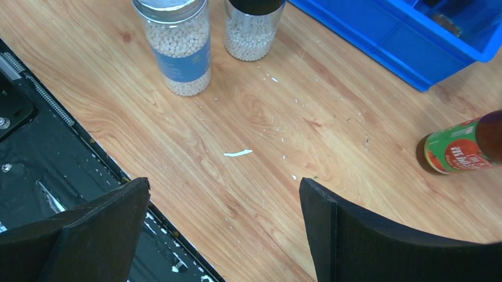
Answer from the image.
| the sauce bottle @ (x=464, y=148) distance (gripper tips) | 26.4 centimetres |
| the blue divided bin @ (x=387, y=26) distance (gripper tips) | 29.1 centimetres |
